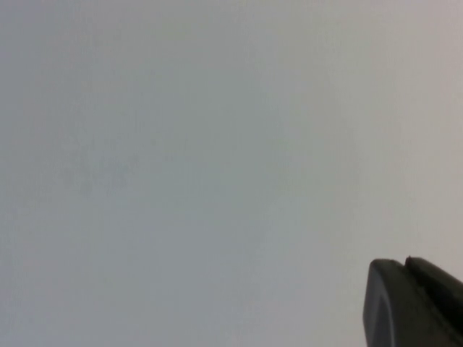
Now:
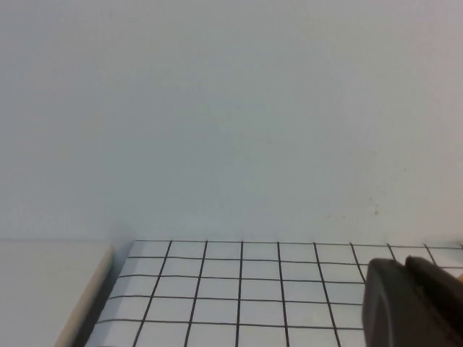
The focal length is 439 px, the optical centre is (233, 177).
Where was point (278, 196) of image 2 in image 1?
out of view
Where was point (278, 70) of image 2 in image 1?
[251, 301]
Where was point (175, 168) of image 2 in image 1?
out of view
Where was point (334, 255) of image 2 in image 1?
out of view
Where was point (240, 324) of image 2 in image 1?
out of view
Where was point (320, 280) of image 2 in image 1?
out of view
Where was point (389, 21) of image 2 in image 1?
[336, 259]
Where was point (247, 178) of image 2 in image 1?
out of view
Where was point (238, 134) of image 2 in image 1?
out of view
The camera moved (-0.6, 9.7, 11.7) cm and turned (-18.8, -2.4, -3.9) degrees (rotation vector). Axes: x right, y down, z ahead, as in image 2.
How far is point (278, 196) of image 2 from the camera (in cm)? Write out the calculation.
Same point in image 1: out of view, so can't triangulate
Depth by eye: about 61.0 cm
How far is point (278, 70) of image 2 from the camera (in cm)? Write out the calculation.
Same point in image 1: (251, 301)
Lens distortion: small
With the camera's turn undone = (251, 301) rotated by (18.8, 2.4, 3.9) degrees = (265, 155)
Shift in y = 155 - 70 = 85 px
Pixels from centre = 155 - 177 = -22 px
Depth = (focal length * move down - pixels from centre * move ahead) / shift = (439 * 9.7 - (-22) * 11.7) / 85 = (4258.3 - (-257.4)) / 85 = 4515.7 / 85 = 53.1 cm
